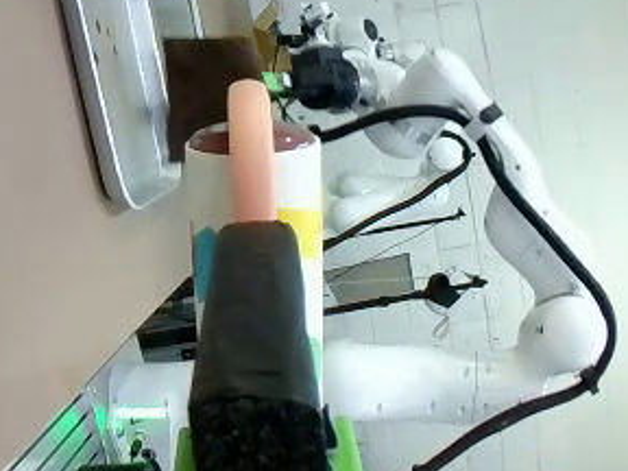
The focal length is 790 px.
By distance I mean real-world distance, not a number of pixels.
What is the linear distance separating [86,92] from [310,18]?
172.6cm

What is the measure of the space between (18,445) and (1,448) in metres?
0.029

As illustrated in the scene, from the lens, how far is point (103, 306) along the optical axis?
818 millimetres

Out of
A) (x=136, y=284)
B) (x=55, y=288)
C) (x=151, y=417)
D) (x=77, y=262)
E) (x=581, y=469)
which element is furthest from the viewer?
(x=581, y=469)

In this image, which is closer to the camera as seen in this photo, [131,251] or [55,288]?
[55,288]

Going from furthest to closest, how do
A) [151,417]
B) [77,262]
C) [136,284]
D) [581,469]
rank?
1. [581,469]
2. [151,417]
3. [136,284]
4. [77,262]

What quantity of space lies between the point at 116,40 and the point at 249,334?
3.158 ft

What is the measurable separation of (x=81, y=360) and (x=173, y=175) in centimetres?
44.0

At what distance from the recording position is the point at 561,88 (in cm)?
389.7

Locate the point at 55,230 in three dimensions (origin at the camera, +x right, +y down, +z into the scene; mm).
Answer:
(-246, -6, 724)

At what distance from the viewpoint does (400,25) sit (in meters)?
3.994

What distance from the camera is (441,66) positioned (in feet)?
3.599

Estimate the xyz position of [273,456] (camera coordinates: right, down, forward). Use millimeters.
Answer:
(-5, 32, 109)

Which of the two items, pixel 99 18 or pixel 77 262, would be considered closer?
pixel 77 262

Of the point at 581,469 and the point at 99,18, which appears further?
the point at 581,469

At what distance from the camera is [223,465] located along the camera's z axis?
10.9 cm

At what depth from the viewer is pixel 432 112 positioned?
1.098m

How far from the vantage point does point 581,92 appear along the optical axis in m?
3.880

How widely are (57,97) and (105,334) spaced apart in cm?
25.8

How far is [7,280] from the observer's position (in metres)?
0.612

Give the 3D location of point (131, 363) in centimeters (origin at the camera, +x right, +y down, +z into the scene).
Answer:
(-27.4, 19.3, 115.6)

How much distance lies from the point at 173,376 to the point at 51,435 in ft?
0.838

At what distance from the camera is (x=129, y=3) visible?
1093 millimetres
